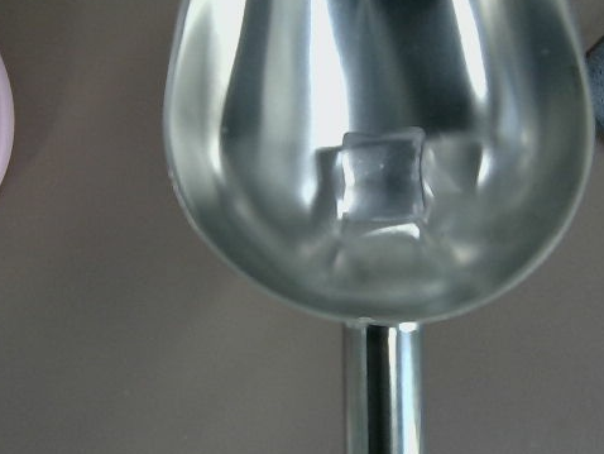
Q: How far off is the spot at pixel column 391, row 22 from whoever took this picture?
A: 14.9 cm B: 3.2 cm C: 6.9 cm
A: A: 14.9 cm
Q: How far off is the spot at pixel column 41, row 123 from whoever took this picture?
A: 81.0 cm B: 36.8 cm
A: B: 36.8 cm
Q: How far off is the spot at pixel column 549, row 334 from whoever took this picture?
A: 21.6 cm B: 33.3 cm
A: B: 33.3 cm
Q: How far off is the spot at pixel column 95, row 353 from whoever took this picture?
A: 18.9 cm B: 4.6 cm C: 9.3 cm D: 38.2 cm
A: D: 38.2 cm
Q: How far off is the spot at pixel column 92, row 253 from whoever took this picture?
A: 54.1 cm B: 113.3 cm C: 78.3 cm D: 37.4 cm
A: D: 37.4 cm
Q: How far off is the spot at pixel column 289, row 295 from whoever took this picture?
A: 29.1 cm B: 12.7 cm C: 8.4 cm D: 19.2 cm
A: B: 12.7 cm
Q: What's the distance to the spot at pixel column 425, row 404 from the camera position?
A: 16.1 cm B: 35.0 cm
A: B: 35.0 cm
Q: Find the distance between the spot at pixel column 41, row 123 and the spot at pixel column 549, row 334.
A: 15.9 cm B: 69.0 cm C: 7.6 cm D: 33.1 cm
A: D: 33.1 cm
